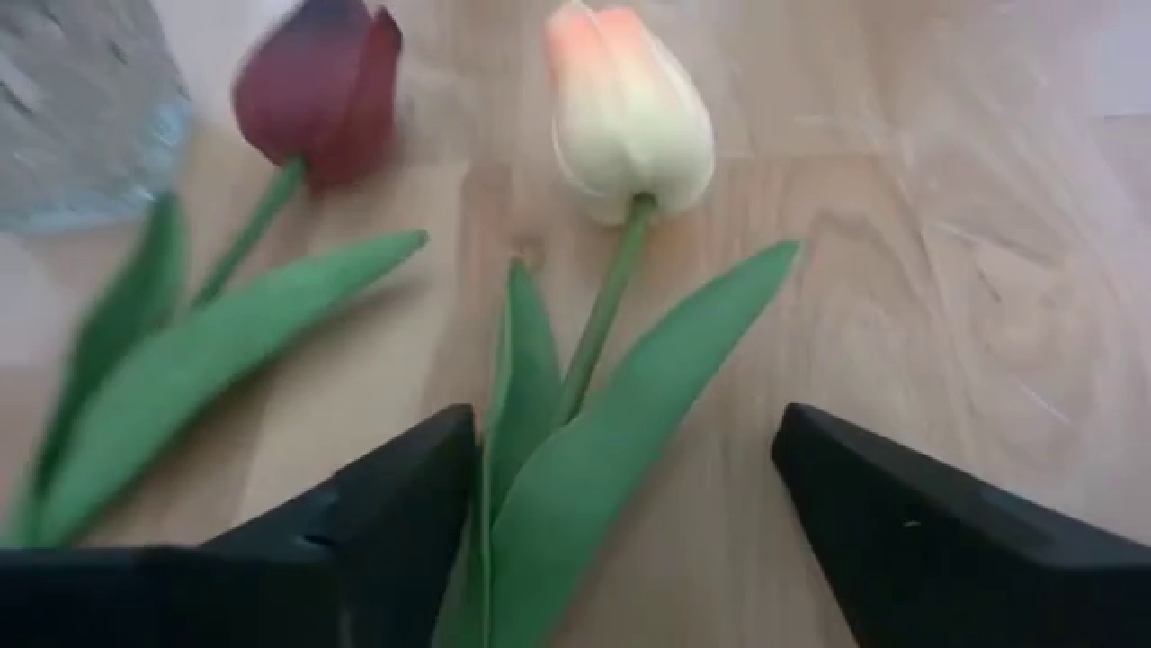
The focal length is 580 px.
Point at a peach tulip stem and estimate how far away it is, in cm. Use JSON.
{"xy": [630, 251], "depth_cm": 11.8}
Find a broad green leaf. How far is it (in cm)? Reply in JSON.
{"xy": [581, 476], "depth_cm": 9.8}
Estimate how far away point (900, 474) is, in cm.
7.7
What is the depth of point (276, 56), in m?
0.135
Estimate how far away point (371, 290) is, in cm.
13.4
